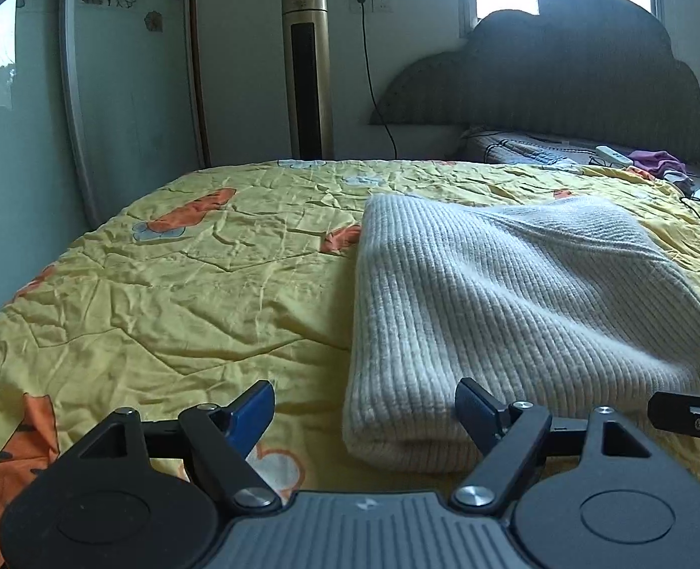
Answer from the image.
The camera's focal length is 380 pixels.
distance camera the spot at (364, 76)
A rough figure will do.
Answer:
1365 mm
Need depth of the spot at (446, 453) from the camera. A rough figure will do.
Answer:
164 mm
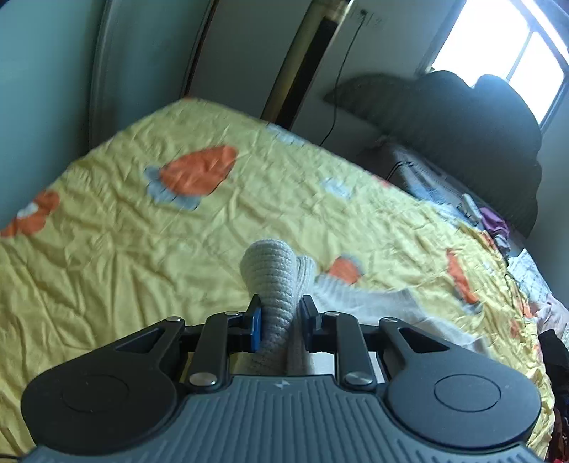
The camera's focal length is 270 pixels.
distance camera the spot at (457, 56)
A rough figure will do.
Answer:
1026 mm
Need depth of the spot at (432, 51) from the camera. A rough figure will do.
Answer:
1025 mm
